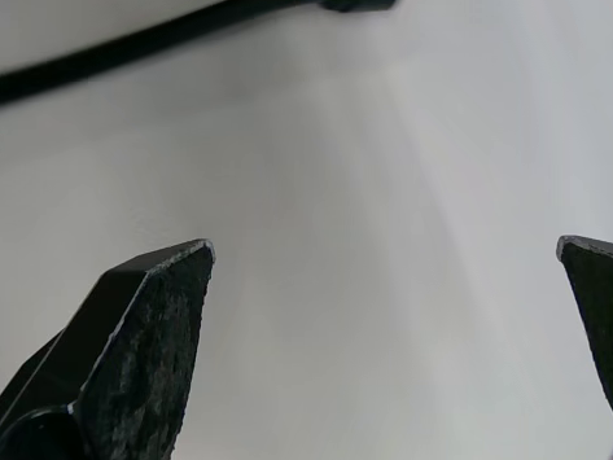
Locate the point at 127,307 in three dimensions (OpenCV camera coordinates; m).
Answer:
(-0.023, 0.010, 0.067)

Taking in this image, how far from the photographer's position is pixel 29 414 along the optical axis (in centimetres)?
5.6

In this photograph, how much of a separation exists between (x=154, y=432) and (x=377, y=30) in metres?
0.182

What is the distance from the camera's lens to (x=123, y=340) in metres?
0.065

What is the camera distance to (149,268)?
0.075m

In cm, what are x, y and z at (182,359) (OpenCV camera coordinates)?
(-2.0, 2.1, 8.4)

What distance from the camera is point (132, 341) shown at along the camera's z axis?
0.067m

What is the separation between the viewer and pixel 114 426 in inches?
2.48

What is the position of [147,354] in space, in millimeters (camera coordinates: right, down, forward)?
(-22, 17, 71)

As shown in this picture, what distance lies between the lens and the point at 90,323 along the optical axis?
65 millimetres

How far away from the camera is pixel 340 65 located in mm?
195

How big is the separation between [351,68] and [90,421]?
170 mm

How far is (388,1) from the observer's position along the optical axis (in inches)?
7.95

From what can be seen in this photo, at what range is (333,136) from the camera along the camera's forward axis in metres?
0.191

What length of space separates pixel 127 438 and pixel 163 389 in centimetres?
1.1
